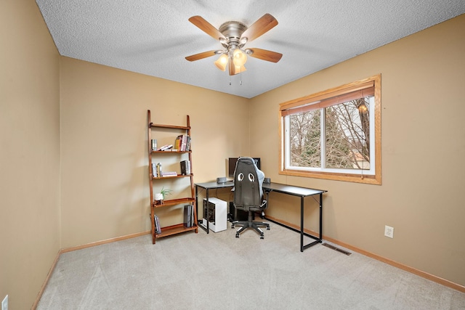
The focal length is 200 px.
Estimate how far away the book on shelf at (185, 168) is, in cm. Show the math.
Edge pixels: (185, 160), (185, 175)
Real size ≈ 24.3 cm
Apparent size = 175 - 160 = 15 px
Distance = focal length × real size / apparent size = 200 × 24.3 / 15 = 324.0 cm
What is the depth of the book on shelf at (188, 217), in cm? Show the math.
Edge pixels: (188, 204), (188, 227)
Real size ≈ 36.1 cm
Apparent size = 227 - 204 = 23 px
Distance = focal length × real size / apparent size = 200 × 36.1 / 23 = 313.9 cm
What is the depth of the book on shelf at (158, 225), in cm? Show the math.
Edge pixels: (155, 214), (158, 234)
Real size ≈ 28.5 cm
Apparent size = √((158 - 155)² + (234 - 214)²) = 20 px
Distance = focal length × real size / apparent size = 200 × 28.5 / 20 = 285.0 cm
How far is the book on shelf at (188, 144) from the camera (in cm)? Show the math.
Edge pixels: (189, 136), (187, 151)
Real size ≈ 24.1 cm
Apparent size = √((189 - 187)² + (151 - 136)²) = 15 px
Distance = focal length × real size / apparent size = 200 × 24.1 / 15 = 321.3 cm
